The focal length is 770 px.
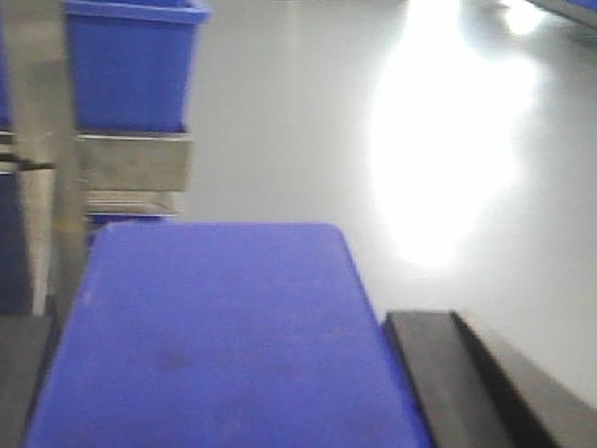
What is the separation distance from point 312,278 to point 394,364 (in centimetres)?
1.9

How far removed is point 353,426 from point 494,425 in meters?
0.019

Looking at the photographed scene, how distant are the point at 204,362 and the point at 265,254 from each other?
27mm

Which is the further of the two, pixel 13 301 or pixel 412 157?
pixel 412 157

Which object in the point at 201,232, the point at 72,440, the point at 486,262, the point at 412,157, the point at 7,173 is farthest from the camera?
the point at 412,157

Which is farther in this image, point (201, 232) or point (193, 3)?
point (193, 3)

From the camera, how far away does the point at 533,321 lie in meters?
2.067

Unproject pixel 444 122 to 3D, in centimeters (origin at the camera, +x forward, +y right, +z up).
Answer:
(302.5, 55.4, 39.0)

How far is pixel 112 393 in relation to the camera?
88 millimetres

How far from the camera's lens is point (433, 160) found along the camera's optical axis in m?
2.715

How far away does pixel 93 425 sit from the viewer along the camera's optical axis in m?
0.083

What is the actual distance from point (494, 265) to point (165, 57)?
1.610 m

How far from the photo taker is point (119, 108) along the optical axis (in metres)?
0.870

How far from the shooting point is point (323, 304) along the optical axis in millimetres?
106

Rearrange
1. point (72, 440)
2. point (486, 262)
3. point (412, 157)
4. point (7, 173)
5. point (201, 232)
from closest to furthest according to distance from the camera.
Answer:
point (72, 440)
point (201, 232)
point (7, 173)
point (486, 262)
point (412, 157)

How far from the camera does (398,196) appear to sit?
252.0 cm

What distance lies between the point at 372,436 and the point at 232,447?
1.5 centimetres

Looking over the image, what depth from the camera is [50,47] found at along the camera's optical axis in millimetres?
708

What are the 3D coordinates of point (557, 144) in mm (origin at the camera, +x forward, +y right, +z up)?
(2831, 901, 283)

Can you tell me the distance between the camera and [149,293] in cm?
10.7

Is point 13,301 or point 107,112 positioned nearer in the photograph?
point 13,301

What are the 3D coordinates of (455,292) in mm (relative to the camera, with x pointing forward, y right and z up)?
(2157, 414, -178)

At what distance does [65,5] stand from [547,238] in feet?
5.884
